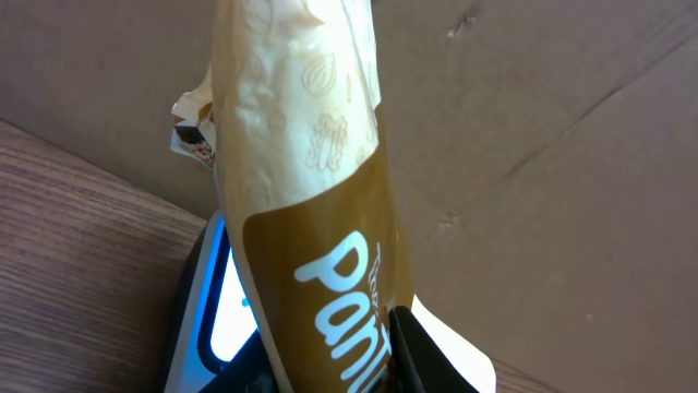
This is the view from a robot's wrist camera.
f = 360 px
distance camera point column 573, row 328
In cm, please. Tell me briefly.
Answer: The z-distance from the camera to point column 573, row 328 is 36 cm.
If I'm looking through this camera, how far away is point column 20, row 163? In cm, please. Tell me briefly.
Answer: Point column 20, row 163 appears at a camera distance of 23 cm.
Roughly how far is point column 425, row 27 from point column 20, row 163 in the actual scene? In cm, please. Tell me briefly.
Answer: Point column 425, row 27 and point column 20, row 163 sit about 27 cm from each other.
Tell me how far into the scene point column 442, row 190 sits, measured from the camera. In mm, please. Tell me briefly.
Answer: The camera is separated from point column 442, row 190 by 264 mm.
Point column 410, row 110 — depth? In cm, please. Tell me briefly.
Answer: The distance between the lens and point column 410, row 110 is 23 cm.
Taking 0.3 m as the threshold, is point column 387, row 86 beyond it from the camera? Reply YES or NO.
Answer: NO
